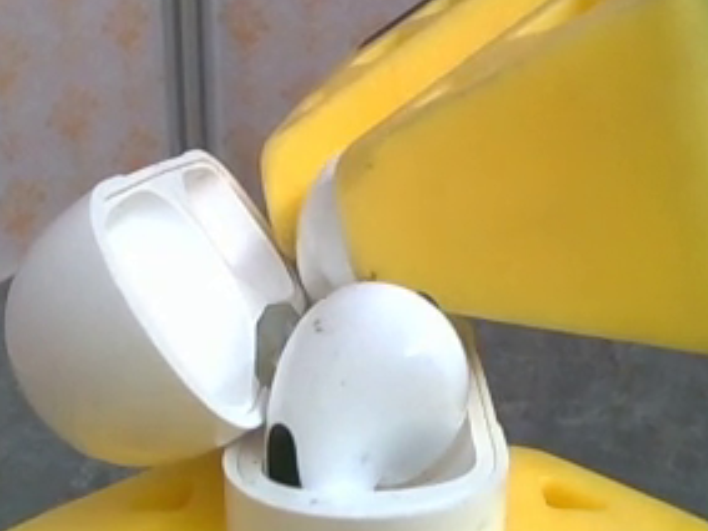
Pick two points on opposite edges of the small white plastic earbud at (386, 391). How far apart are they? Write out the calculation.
Real span ≈ 1.4 cm
Endpoints: (272, 391), (469, 391)
Span in the image = 469 - 272 = 197 px
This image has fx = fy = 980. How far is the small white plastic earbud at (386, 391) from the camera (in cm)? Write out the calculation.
Distance = focal length * real span / span in the image = 980 * 1.4 / 197 = 7.0 cm
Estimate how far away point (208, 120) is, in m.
0.95
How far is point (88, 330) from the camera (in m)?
0.06
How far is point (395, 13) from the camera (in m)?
0.83
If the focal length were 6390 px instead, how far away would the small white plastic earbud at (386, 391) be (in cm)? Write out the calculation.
Distance = focal length * real span / span in the image = 6390 * 1.4 / 197 = 45.4 cm
